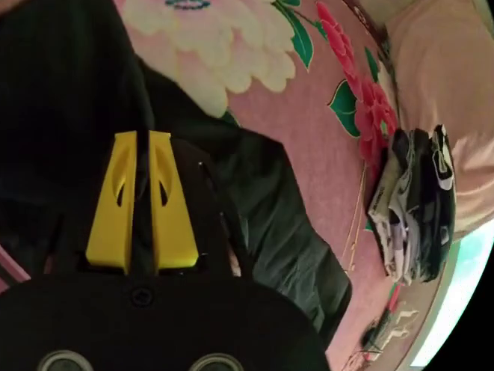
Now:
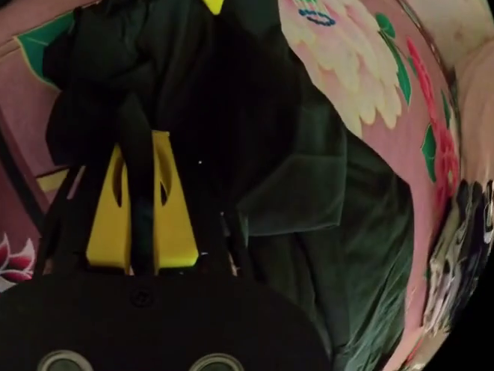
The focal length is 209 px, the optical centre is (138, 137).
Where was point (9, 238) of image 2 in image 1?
out of view
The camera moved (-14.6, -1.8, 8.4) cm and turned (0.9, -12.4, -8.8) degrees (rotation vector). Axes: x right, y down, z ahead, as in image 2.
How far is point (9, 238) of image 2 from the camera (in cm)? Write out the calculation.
In image 1: out of view, so can't triangulate
Estimated depth ≈ 22.3 cm
